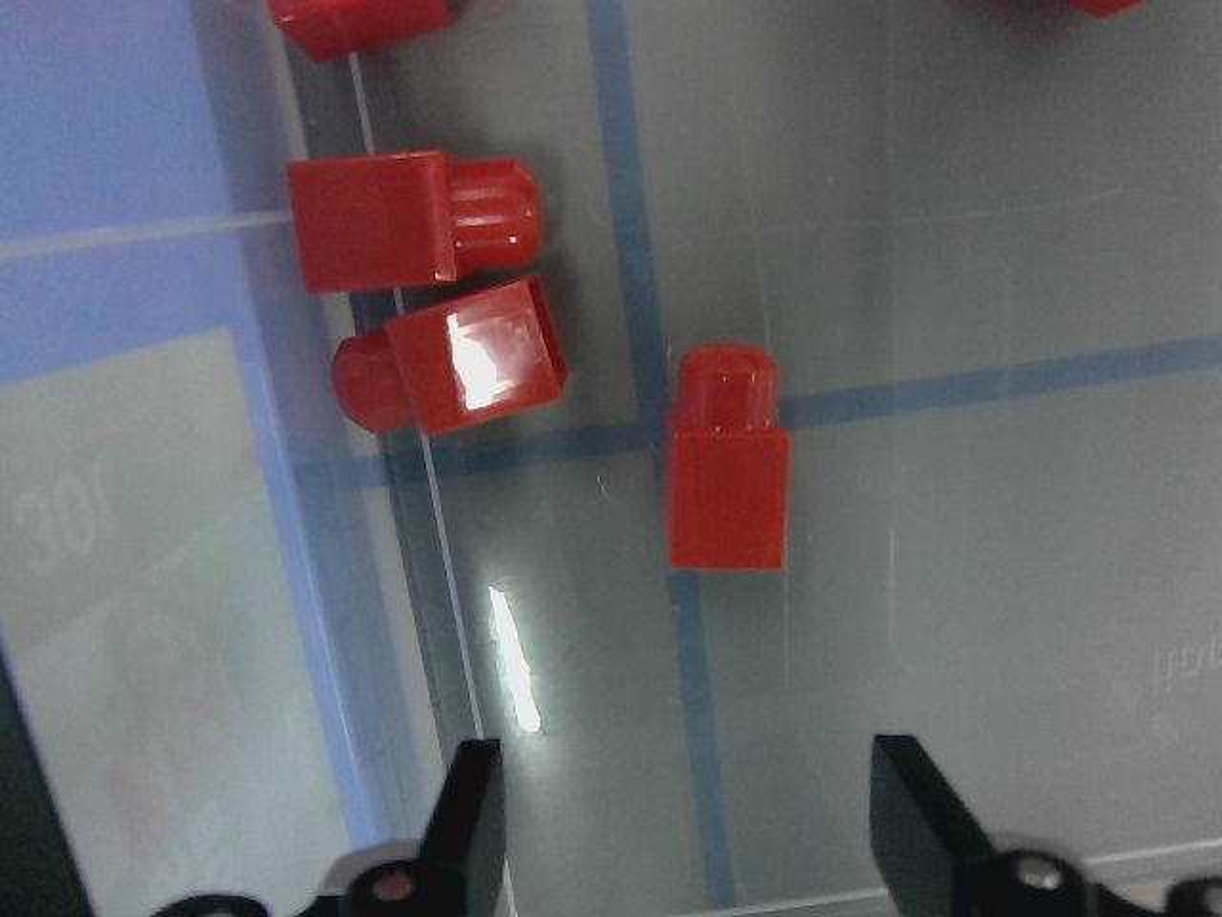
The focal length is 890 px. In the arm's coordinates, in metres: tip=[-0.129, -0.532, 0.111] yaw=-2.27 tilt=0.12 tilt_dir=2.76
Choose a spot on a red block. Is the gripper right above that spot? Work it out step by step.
Red block: at (728, 476)
Going straight down, the gripper lands at: (642, 559)
Gap right in the picture ≈ 0.019 m
Gap up in the picture ≈ 0.036 m
Picture right, in the arm's axes = (cos(yaw), sin(yaw)) = (cos(-2.27), sin(-2.27)) = (-0.644, -0.765)
Picture up, in the arm's axes = (-sin(yaw), cos(yaw)) = (0.765, -0.644)
Move = gap right * picture right + gap up * picture up = 0.019 * (-0.644, -0.765) + 0.036 * (0.765, -0.644) = (0.015, -0.038) m
Target = tip + move = (-0.129, -0.532) + (0.015, -0.038) = (-0.114, -0.570) m
Distance to move = sqrt(0.015^2 + (-0.038)^2) = 0.041 m
Lined up (within 0.02 m)? 0.041 >= 0.02, so no
